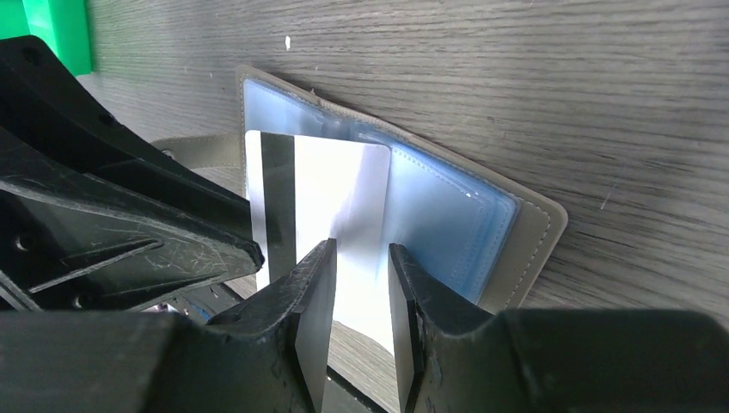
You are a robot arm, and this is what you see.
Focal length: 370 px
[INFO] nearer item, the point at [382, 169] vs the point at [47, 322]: point at [47, 322]
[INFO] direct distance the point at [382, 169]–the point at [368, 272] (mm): 47
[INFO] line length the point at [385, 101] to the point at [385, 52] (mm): 17
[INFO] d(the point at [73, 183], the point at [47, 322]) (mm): 116
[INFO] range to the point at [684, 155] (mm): 85
